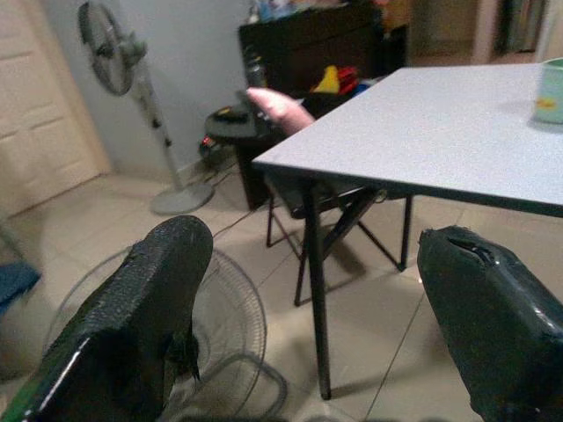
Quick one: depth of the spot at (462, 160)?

Its depth is about 45.8 centimetres.

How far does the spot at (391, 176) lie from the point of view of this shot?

About 44.7 centimetres.

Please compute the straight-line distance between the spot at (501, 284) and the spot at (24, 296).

129.5 centimetres

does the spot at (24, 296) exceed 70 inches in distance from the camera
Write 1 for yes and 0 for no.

0

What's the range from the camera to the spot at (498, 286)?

Roughly 6.6 centimetres from the viewpoint.

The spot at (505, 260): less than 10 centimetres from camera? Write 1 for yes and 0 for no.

1

